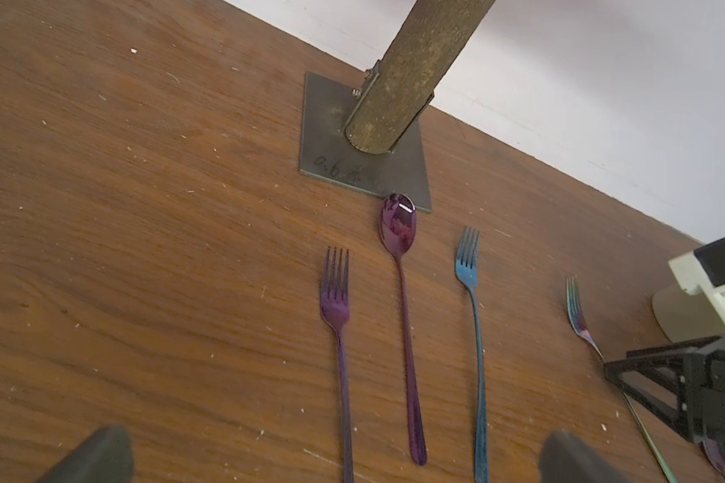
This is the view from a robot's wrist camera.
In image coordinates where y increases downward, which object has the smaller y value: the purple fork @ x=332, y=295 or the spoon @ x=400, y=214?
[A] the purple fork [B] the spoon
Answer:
[B]
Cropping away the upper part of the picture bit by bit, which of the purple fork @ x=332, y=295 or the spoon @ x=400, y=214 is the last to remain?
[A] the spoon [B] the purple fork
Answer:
[B]
